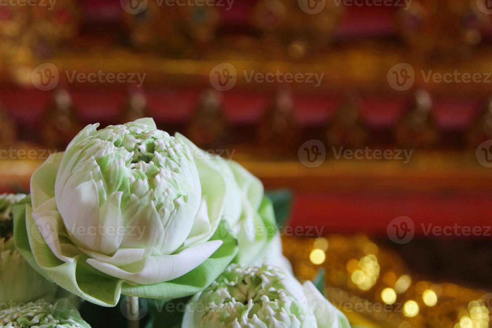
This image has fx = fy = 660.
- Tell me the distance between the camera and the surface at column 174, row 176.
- 28.0 centimeters.
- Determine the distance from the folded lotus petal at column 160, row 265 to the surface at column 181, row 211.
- 2.4 centimeters.
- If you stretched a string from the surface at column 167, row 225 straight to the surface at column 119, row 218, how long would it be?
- 2.0 centimeters.
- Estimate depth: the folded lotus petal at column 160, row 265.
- 27.6 centimeters.
